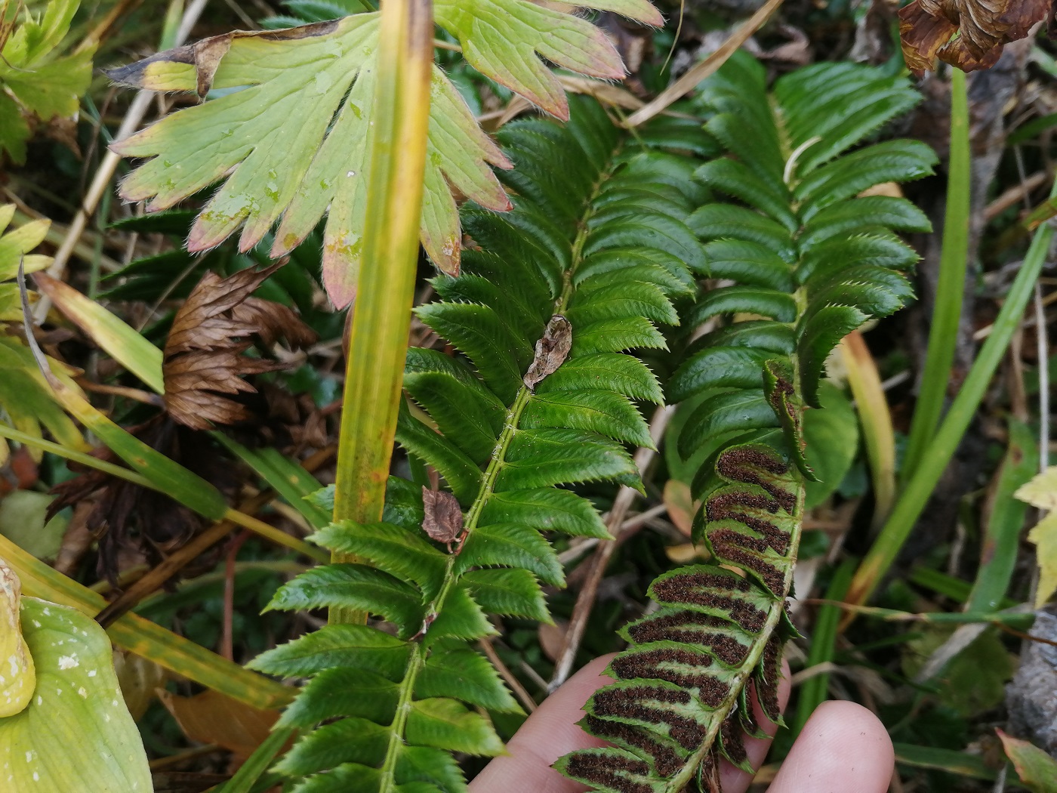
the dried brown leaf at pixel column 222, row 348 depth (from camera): 162 millimeters
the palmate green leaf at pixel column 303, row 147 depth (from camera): 151 millimeters
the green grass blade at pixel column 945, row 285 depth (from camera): 178 millimeters
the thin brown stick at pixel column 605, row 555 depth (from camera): 189 millimeters
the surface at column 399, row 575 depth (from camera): 138 millimeters
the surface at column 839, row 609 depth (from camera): 191 millimeters
